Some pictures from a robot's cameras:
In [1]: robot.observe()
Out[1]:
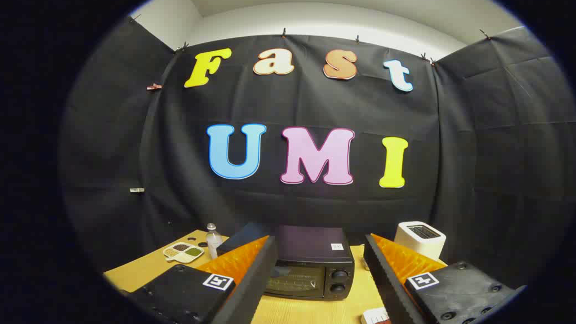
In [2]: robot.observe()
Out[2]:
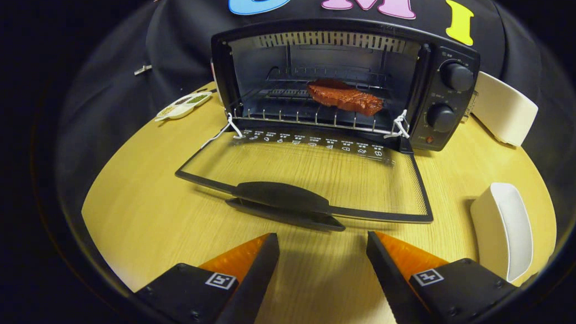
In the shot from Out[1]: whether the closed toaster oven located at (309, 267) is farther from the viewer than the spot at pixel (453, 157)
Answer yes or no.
no
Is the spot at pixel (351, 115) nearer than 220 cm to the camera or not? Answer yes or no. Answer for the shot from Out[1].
yes
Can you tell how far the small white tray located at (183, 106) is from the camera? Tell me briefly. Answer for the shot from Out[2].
Maybe 44.7 cm.
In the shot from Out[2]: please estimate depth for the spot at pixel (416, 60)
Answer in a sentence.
Its depth is about 13.1 cm.
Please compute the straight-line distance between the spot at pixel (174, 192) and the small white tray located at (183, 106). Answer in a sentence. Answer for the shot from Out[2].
It's about 35.6 cm.
